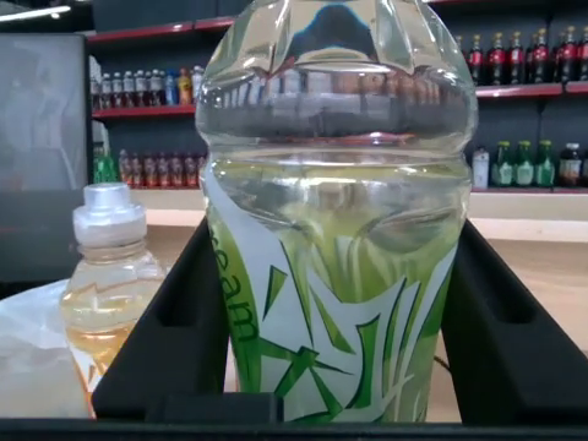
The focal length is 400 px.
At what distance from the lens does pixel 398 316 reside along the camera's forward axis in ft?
0.264

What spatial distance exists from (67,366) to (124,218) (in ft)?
0.521

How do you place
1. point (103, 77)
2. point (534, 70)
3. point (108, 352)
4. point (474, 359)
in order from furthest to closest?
point (103, 77)
point (534, 70)
point (108, 352)
point (474, 359)

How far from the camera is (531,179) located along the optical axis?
1.558m

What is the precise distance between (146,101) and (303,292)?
190.3 cm

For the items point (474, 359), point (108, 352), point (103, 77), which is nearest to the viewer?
point (474, 359)

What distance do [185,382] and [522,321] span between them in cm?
6.6

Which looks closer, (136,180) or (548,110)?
(548,110)

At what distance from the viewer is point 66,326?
22.7 centimetres

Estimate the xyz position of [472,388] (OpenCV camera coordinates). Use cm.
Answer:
(3.7, 3.5, 8.1)

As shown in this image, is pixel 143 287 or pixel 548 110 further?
pixel 548 110

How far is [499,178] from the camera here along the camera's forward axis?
159.8cm

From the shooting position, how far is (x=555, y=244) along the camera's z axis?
427 millimetres

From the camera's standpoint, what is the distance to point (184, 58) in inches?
71.72

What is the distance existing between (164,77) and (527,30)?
1.520 metres

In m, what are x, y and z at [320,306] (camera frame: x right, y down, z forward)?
(0.005, 0.017, 0.078)

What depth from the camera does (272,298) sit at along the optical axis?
7.9 centimetres

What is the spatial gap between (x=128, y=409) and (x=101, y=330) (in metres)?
0.183

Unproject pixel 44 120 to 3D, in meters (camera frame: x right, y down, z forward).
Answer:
(-0.274, -0.110, 0.443)

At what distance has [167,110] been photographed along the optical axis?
1757 mm

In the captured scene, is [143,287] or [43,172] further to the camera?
[43,172]

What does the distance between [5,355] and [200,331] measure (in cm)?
28.0

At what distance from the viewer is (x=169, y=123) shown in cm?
191.1
